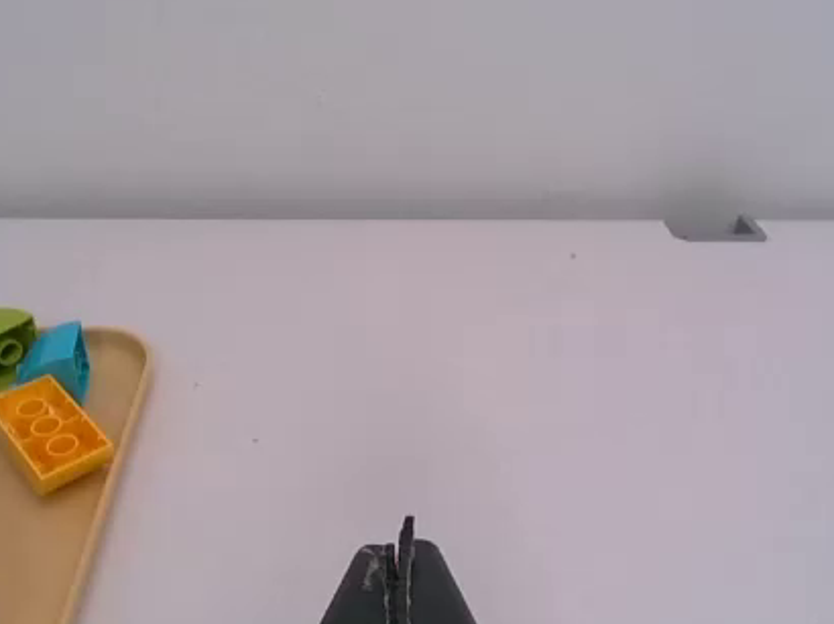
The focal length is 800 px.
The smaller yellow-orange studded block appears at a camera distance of 350 mm.
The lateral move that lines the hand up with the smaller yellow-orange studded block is 147 mm left.
